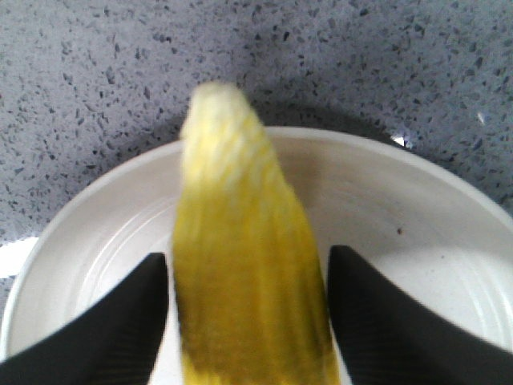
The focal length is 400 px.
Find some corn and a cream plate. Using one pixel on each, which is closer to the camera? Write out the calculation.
Corn: pixel (250, 288), depth ~ 10.3 cm
Cream plate: pixel (374, 198), depth ~ 13.4 cm
Comparison: 10.3 < 13.4
Answer: corn
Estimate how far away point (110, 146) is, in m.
0.151
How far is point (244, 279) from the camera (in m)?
0.103
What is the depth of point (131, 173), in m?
0.133
